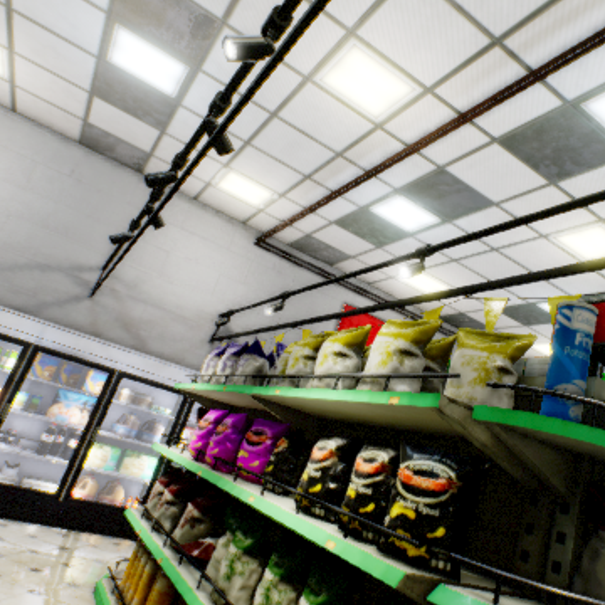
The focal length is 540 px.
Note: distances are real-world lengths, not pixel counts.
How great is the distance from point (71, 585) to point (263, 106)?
5028mm

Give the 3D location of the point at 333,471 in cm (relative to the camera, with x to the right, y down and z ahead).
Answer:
(17, 81, 262)

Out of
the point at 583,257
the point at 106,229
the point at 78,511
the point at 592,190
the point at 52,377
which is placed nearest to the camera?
the point at 592,190

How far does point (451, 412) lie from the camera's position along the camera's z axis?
188cm

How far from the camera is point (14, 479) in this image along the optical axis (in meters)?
7.34

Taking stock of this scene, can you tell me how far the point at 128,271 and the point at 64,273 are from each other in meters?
0.84

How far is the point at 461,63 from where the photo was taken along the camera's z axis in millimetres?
4380

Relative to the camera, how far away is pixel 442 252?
804 centimetres

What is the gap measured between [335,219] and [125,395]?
3.83m

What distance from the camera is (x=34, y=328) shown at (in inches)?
292

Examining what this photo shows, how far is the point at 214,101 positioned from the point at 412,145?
2.82 m

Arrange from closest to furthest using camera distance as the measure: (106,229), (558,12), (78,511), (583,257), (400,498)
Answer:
(400,498) < (558,12) < (583,257) < (78,511) < (106,229)

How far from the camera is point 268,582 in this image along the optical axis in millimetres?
2660

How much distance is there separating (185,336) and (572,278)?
19.9 feet

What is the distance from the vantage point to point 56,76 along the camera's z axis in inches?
278

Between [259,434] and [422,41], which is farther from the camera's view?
[422,41]

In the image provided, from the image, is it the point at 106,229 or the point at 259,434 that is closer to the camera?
the point at 259,434

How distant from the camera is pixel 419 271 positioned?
163 inches

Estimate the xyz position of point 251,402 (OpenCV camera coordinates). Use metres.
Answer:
(-0.37, 0.80, 4.48)

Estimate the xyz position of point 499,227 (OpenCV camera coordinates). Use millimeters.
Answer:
(1338, -505, 3428)

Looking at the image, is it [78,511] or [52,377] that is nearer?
[78,511]

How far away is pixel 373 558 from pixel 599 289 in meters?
7.00

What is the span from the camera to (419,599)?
1.73m
